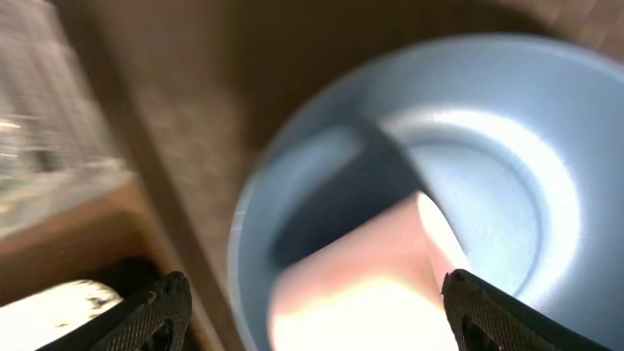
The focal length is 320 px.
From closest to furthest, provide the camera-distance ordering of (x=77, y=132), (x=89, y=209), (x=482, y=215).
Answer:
(x=77, y=132), (x=482, y=215), (x=89, y=209)

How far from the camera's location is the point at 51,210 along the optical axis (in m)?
0.203

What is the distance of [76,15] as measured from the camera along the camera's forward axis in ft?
0.568

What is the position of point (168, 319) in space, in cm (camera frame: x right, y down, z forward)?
(-3.9, 3.8, 8.3)

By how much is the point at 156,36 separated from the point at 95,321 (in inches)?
6.33

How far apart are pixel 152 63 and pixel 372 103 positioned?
0.414 feet

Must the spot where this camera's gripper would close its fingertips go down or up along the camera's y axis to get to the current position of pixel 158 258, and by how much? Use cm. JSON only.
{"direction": "down", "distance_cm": 2.0}

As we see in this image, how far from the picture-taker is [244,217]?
0.451 ft

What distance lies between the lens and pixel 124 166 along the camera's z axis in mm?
182

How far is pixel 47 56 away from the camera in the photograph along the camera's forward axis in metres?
0.149

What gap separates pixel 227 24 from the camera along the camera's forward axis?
171 mm

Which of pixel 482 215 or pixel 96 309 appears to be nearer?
pixel 482 215

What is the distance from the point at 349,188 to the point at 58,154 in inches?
5.47

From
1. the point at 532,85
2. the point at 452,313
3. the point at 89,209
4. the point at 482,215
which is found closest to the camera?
the point at 452,313

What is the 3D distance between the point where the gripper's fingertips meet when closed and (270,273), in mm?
74

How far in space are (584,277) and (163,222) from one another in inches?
9.35

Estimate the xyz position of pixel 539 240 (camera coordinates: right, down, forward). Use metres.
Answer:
(0.124, 0.035, 0.172)

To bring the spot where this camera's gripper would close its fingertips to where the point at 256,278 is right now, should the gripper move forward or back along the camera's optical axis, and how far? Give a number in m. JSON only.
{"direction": "forward", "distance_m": 0.061}

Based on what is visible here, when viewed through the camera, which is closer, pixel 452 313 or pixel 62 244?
pixel 452 313

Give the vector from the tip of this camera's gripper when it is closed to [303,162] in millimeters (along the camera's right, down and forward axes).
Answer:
(-4, -41, 63)

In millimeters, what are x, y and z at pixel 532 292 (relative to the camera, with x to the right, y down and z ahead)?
(124, 66, 177)

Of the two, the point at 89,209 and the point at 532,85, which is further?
the point at 89,209

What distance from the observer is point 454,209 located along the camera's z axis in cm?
17.6

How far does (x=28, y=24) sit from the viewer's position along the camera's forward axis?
0.147 m

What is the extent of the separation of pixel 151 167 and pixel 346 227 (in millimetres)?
122

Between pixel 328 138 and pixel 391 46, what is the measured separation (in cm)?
5.9

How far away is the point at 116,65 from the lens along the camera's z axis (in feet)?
0.589
